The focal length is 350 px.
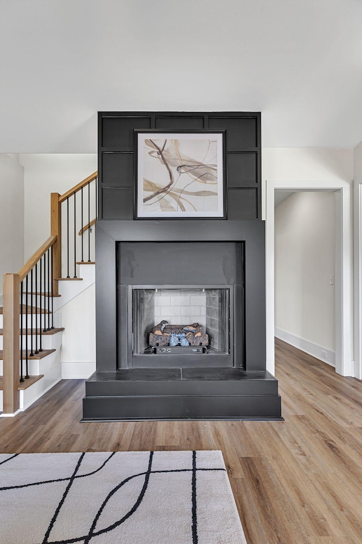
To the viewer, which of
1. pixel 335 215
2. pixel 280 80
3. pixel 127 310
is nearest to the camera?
pixel 280 80

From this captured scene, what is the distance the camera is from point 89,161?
18.0 feet

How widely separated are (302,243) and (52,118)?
3.95m

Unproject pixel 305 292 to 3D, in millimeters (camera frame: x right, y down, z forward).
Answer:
(1896, 314, 5250)

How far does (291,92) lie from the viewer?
2.73m

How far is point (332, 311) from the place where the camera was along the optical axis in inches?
172

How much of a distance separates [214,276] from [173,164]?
105 cm

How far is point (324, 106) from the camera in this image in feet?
9.69

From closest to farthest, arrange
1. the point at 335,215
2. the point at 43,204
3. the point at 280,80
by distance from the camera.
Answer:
the point at 280,80 < the point at 335,215 < the point at 43,204

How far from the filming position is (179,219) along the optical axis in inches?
120

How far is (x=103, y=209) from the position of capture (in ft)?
10.0

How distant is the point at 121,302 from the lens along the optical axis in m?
3.07

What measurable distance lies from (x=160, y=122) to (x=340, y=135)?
1.86 meters

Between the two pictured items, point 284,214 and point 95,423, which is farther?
point 284,214

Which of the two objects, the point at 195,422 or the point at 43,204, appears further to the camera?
the point at 43,204

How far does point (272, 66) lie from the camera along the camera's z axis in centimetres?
241

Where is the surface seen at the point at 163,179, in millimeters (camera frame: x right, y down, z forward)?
(-151, -805, 3025)

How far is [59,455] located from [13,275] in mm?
1483

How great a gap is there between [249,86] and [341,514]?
277cm

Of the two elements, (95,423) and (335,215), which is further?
(335,215)

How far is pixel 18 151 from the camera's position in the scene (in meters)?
3.88

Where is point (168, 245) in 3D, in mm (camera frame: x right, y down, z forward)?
(-109, -235, 3082)

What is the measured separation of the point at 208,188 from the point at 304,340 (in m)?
3.27
